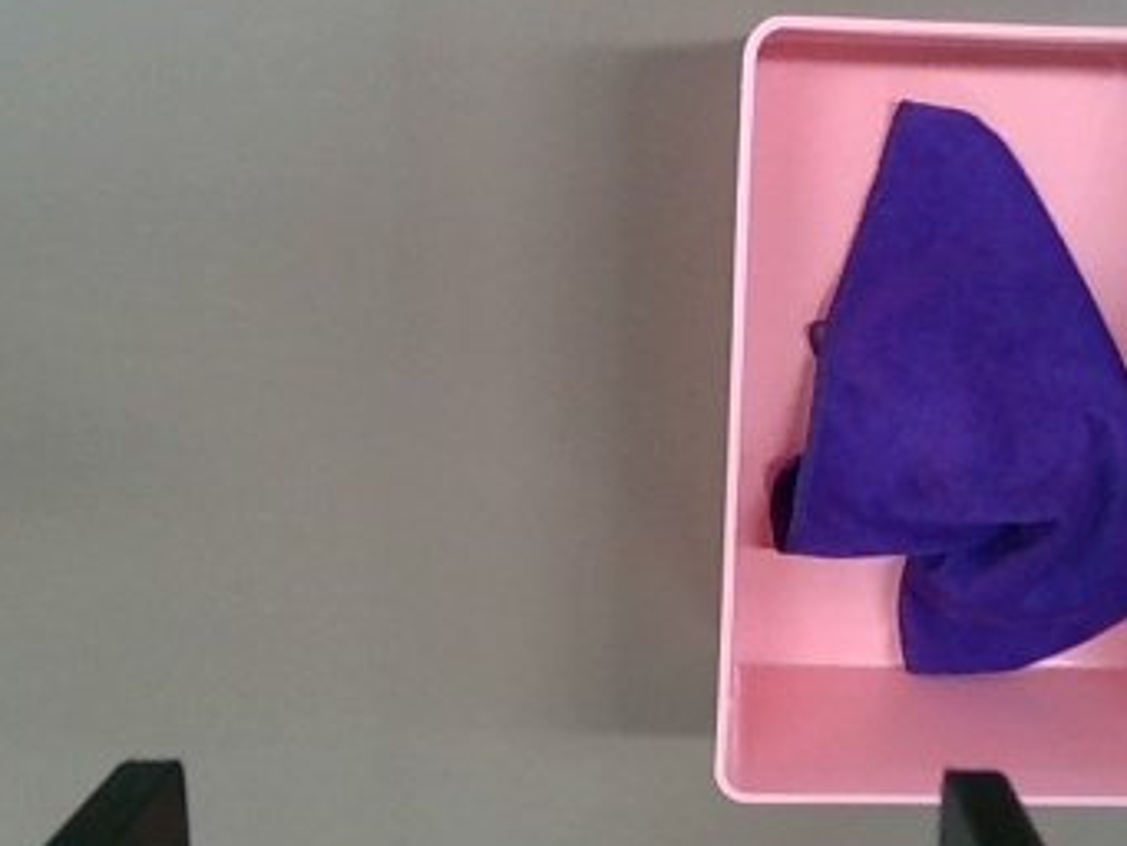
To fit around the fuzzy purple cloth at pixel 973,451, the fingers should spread 164 mm.
